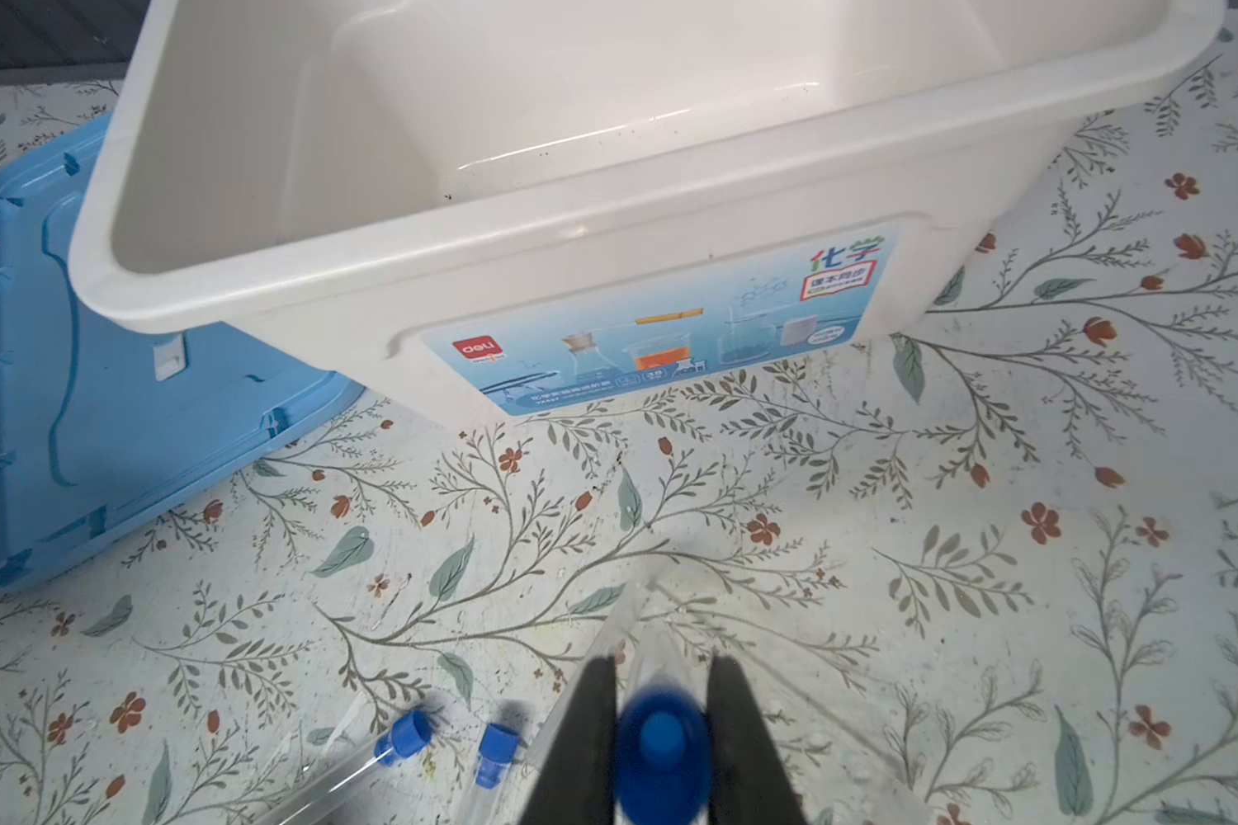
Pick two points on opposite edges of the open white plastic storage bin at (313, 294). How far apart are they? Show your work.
Real size ≈ 30.0 cm
Edge pixels: (98, 160), (1051, 160)
Apparent size = 1051 - 98 = 953 px
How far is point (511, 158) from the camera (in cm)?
37.8
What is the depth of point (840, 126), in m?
0.141
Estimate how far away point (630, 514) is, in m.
0.283
